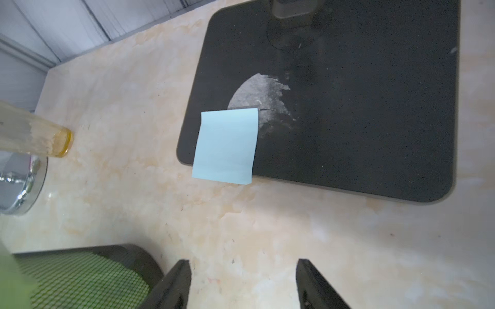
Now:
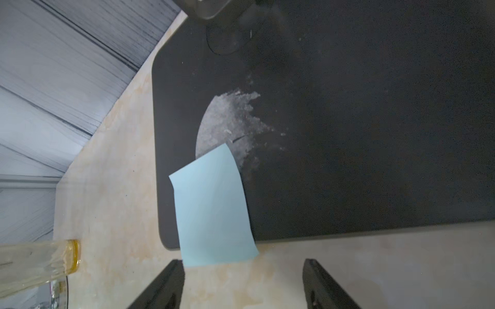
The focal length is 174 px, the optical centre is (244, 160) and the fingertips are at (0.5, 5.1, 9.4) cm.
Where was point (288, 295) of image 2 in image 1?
[259, 212]
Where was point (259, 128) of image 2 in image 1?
[281, 109]
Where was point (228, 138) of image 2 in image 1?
[257, 106]
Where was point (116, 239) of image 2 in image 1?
[123, 144]
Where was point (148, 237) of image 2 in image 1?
[158, 151]
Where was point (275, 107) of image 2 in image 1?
[296, 101]
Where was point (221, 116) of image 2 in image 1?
[257, 89]
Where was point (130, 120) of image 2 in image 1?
[168, 50]
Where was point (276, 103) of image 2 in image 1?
[298, 99]
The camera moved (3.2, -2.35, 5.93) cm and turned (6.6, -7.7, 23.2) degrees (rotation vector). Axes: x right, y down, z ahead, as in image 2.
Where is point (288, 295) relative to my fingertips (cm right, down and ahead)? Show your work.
In image 1: (259, 212)
Lens distortion: small
Corrected for the turn = (259, 212) rotated by (-6.6, 7.7, -23.2) degrees = (309, 220)
Parallax in y = 220 - 295 = -75 px
Pixels from centre = 220 - 160 = 60 px
Depth = (focal length · move down - pixels from centre · move ahead) / parallax = (174 · (-2.35) - 60 · 5.93) / (-75) = (-408.9 - 355.8) / (-75) = -764.7 / (-75) = 10.2 cm
Right of the camera ≈ 2.6 cm
Down from the camera ≈ 7.4 cm
Offset = (right, down, depth) - fingertips = (2.6, 7.4, 10.2) - (0.5, 5.1, 9.4) = (2.1, 2.3, 0.8) cm
Between the fingers? no
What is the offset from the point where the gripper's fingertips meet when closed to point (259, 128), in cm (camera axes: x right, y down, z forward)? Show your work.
In image 1: (281, 109)
Lens distortion: small
Corrected for the turn = (281, 109) rotated by (-6.6, 7.7, -23.2) degrees = (285, 114)
Parallax in x = 285 - 259 = 26 px
Pixels from centre = 285 - 244 = 41 px
Depth = (focal length · move right - pixels from centre · move ahead) / parallax = (174 · 3.2 - 41 · 5.93) / 26 = (556.8 - 243.13) / 26 = 313.67 / 26 = 12.1 cm
Right of the camera = (x - centre x) · depth / focal length = (259 - 244) · 12.1 / 174 = 1.0 cm
Down from the camera = (y - centre y) · depth / focal length = (128 - 160) · 12.1 / 174 = -2.2 cm
Offset = (right, down, depth) - fingertips = (1.0, -2.2, 12.1) - (0.5, 5.1, 9.4) = (0.5, -7.3, 2.7) cm
Between the fingers? no
